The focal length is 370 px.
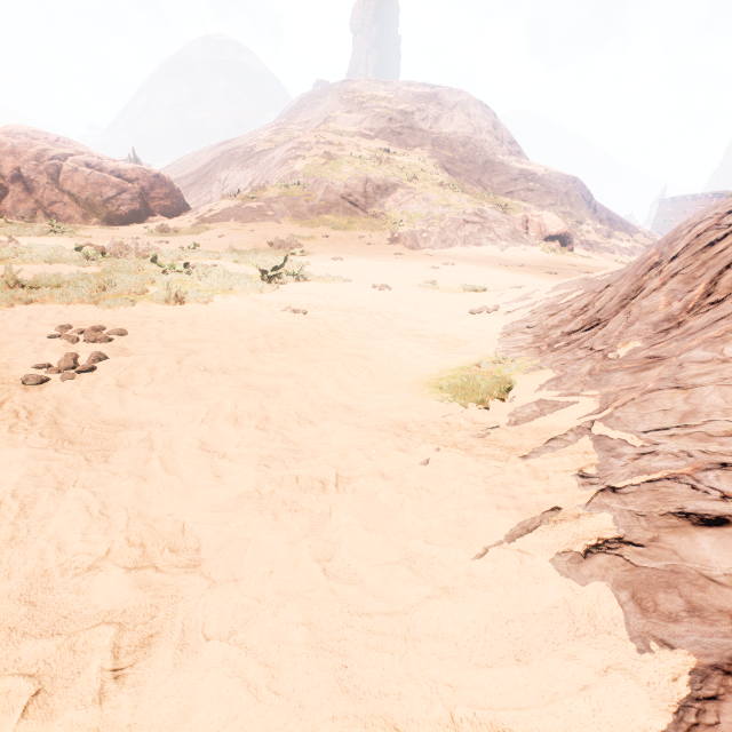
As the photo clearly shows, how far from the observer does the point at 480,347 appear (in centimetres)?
465

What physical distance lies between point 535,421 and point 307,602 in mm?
1641

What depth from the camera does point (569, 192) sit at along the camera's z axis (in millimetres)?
47094

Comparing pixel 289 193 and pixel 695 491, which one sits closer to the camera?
pixel 695 491

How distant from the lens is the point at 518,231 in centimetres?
2856

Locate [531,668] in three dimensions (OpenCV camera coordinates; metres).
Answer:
(0.46, 0.84, 1.02)

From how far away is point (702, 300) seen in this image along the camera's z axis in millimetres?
2836

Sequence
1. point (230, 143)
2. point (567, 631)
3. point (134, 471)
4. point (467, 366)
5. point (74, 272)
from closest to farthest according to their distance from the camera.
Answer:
point (567, 631) < point (134, 471) < point (467, 366) < point (74, 272) < point (230, 143)

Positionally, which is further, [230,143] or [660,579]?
[230,143]

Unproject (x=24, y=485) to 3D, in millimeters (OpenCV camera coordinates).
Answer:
(-1937, 678, 2076)

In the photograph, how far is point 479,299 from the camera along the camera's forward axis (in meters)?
8.08

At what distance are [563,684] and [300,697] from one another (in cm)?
73

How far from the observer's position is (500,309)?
6.16 metres

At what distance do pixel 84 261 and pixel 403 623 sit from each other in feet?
36.7

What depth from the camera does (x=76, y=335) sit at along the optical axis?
14.0 ft

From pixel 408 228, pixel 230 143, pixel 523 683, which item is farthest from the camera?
pixel 230 143

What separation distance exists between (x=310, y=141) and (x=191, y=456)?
4188 centimetres

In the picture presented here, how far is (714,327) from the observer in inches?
95.0

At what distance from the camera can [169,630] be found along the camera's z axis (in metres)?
1.33

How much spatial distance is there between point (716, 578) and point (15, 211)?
27.8 m

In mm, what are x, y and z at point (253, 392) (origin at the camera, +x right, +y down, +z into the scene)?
(-1038, 248, 3371)

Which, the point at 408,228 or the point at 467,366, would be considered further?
the point at 408,228

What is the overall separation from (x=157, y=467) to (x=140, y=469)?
3.9 inches
